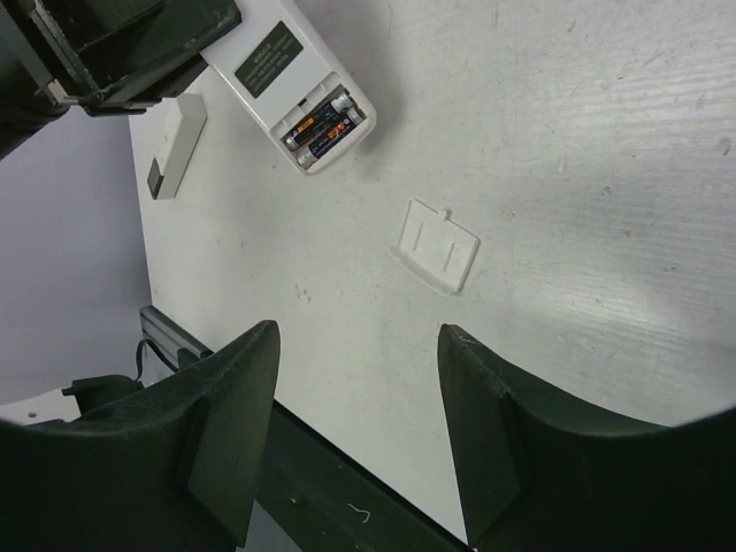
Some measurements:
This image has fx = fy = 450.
Who's farther from the camera here, the point at (212, 46) or the point at (23, 219)?
Answer: point at (23, 219)
Range to the point at (327, 453)? [centimetres]
Answer: 36.8
For the log: distance between the point at (340, 378) and the point at (582, 349)? [centimetres]
Answer: 18.8
Give me the depth of the point at (662, 411). [centimetres]
Answer: 16.9
Quick one: depth of the point at (636, 303)? [centimetres]
Answer: 17.0
